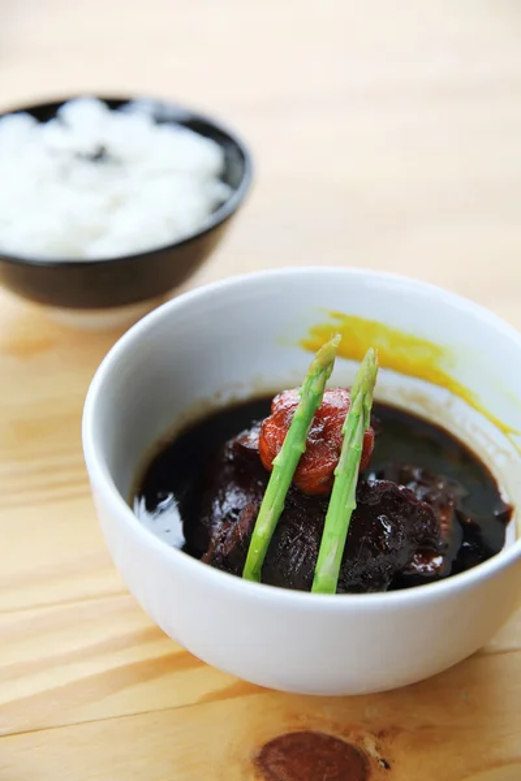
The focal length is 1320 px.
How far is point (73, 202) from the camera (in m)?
0.505
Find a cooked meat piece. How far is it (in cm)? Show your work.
Location: (364, 548)
Edge pixels: (205, 559), (436, 527)
Size in pixels = √((436 - 205)² + (559 - 527)²) = 233 px
Real size ≈ 6.5 cm
Distance = focal length × real size / size in pixels = 1320 × 6.5 / 233 = 36.8 cm
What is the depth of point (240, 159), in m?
0.532
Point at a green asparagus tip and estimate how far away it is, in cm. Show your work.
Location: (345, 478)
Edge pixels: (322, 592), (371, 348)
Size in pixels = √((371 - 322)² + (592 - 348)²) = 249 px
Real size ≈ 6.6 cm
Distance = focal length × real size / size in pixels = 1320 × 6.6 / 249 = 35.0 cm
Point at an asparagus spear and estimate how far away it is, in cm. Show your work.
Location: (289, 457)
Edge pixels: (248, 579), (339, 335)
Size in pixels = √((339 - 248)² + (579 - 335)²) = 260 px
Real size ≈ 7.1 cm
Distance = focal length × real size / size in pixels = 1320 × 7.1 / 260 = 36.0 cm
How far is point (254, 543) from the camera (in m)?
0.356
